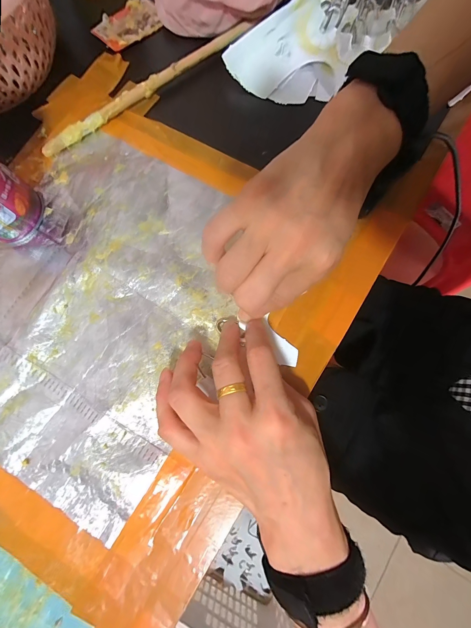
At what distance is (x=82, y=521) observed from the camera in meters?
0.20

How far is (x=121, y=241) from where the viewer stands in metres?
0.25

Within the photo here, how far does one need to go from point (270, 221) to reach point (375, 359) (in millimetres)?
289

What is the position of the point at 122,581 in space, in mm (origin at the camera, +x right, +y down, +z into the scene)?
(-78, 184, 190)

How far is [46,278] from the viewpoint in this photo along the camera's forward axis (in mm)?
243

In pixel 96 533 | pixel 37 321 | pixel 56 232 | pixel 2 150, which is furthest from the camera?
pixel 2 150

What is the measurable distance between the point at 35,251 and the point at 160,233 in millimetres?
115

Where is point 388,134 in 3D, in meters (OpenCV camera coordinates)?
(0.096, -0.113, 0.174)

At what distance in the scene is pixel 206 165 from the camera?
10.78 inches

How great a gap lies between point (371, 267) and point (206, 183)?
0.17m

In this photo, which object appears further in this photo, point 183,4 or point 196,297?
point 183,4

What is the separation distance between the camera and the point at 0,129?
0.34 m

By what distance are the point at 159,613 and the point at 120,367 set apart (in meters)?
0.17

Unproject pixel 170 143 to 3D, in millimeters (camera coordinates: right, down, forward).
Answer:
(-65, -171, 278)

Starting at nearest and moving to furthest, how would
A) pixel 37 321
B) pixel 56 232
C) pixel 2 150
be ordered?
pixel 37 321 < pixel 56 232 < pixel 2 150

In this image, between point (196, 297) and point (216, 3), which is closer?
point (196, 297)

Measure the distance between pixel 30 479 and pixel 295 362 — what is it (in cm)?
22.0

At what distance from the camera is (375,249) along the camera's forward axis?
0.814ft

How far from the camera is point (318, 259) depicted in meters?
0.16

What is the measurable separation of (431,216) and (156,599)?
718 mm

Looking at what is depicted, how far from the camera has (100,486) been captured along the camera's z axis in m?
0.20

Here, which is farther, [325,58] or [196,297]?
[325,58]

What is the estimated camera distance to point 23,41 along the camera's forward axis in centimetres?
25.0
